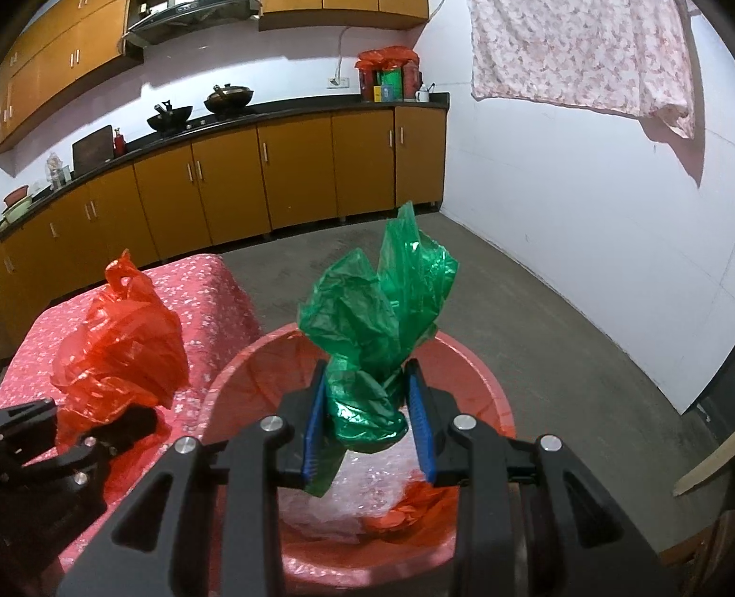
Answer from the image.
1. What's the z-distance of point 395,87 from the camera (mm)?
Roughly 1592 mm
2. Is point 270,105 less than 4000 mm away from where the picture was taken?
Yes
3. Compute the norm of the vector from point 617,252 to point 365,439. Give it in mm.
Roughly 1203 mm
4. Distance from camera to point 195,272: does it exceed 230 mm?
Yes
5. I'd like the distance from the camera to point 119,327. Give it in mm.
Roughly 104 mm
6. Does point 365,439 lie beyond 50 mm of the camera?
Yes
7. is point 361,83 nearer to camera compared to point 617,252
No
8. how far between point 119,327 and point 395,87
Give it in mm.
Roughly 2092 mm
